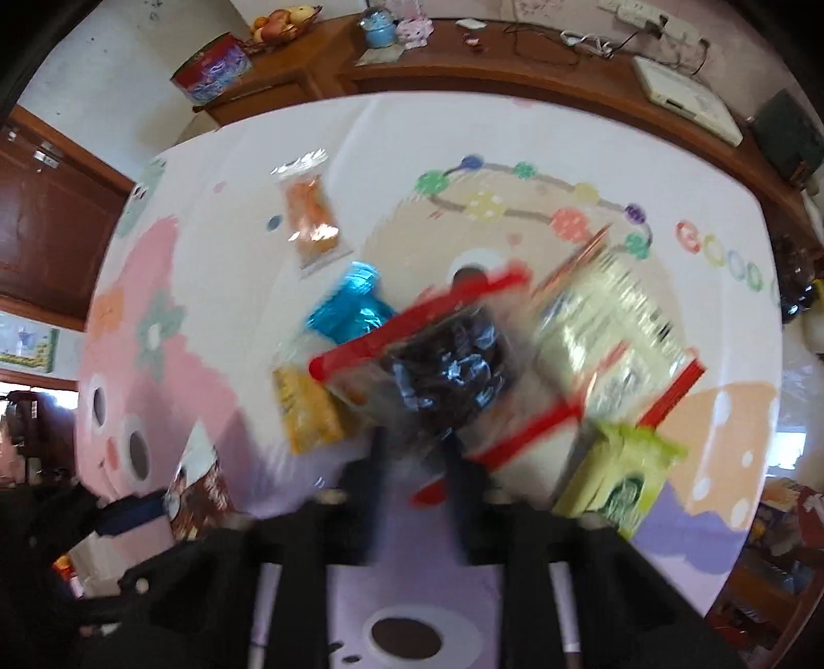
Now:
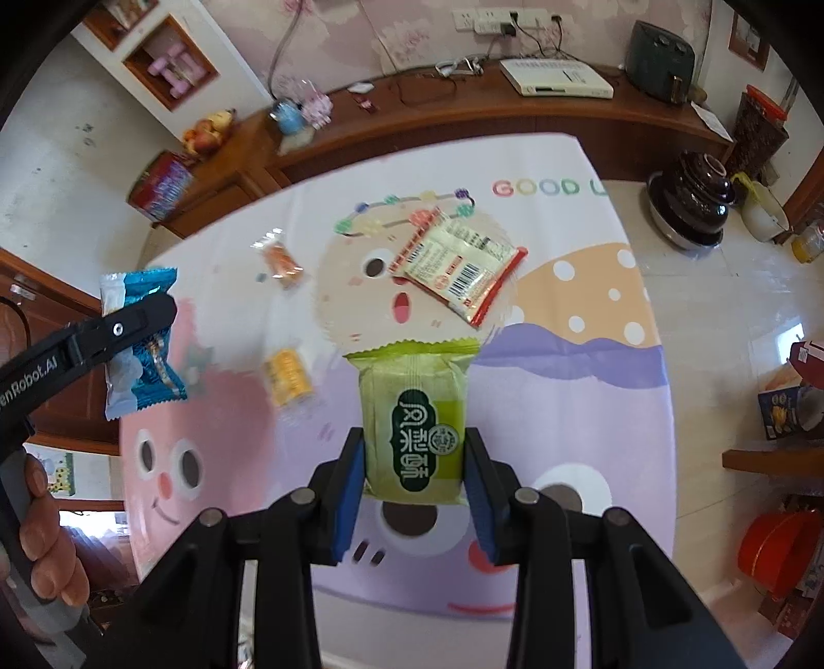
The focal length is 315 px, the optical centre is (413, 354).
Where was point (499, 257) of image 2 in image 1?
[670, 363]
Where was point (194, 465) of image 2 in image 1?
[142, 457]
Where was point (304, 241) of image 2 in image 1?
[358, 187]
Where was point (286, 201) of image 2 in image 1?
[349, 114]
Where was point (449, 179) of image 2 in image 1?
[620, 181]
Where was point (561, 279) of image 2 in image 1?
[716, 420]
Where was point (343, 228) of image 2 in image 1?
[433, 187]
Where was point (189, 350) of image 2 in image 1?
[157, 296]
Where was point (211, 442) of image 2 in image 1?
[162, 440]
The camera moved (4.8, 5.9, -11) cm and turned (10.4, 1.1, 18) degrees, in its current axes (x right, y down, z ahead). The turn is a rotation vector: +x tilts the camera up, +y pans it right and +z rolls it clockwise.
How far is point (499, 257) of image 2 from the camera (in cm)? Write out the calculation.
In image 1: (670, 363)
Lens distortion: too large to triangulate
Depth by eye ≈ 21.5 cm
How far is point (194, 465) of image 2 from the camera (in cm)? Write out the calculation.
In image 1: (142, 457)
Lens distortion: too large to triangulate
Depth by eye ≈ 25.7 cm
